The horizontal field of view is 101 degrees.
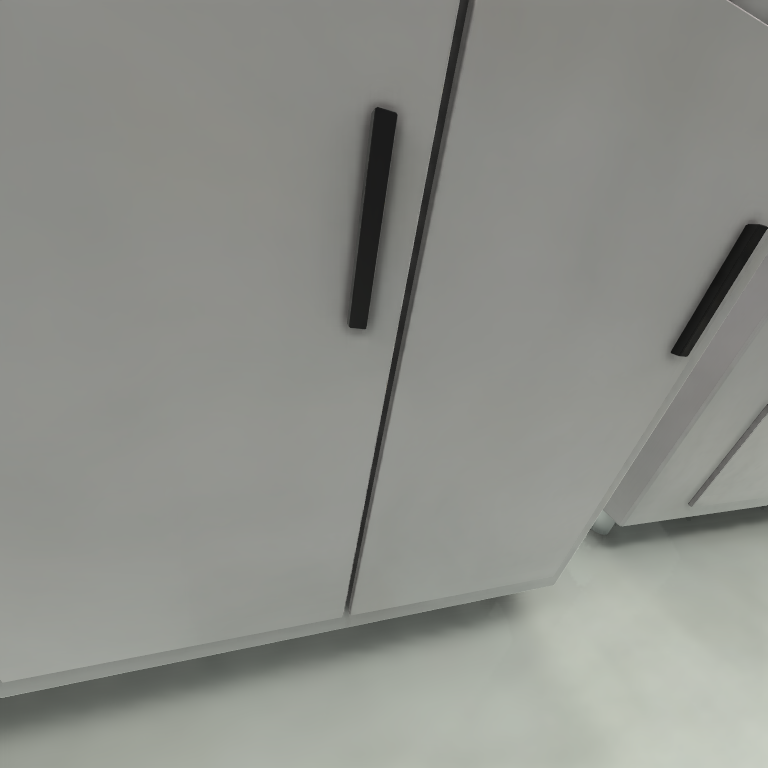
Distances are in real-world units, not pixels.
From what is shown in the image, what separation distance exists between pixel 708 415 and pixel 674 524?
554 millimetres

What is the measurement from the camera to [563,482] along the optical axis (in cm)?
44.6

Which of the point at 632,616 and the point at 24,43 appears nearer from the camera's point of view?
the point at 24,43

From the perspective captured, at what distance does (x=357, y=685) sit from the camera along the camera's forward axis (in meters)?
0.52

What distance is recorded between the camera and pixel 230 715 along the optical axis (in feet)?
1.53

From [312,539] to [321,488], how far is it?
80 mm

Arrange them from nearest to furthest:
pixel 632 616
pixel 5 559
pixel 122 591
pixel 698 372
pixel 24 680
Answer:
pixel 5 559, pixel 122 591, pixel 24 680, pixel 698 372, pixel 632 616

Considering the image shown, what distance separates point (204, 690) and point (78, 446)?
0.48 meters

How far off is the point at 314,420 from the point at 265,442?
0.05m

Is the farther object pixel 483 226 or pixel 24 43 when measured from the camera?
pixel 483 226

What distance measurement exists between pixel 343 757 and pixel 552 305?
66.1 cm

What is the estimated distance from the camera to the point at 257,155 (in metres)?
0.20

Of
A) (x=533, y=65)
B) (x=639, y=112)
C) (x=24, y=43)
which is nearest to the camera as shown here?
(x=24, y=43)

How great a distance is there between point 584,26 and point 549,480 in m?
0.44

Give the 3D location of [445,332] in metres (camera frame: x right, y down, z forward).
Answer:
(0.056, -0.047, 0.287)

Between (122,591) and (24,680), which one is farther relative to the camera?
(24,680)

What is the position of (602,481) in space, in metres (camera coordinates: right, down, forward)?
(0.327, 0.146, 0.471)

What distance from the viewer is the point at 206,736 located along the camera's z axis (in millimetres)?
444

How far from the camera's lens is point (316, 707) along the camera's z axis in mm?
489

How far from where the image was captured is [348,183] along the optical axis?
0.21 m

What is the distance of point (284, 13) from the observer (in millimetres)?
171

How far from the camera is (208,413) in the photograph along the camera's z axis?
0.868 feet

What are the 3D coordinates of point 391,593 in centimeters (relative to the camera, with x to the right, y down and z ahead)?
(1.1, 30.9, 46.4)
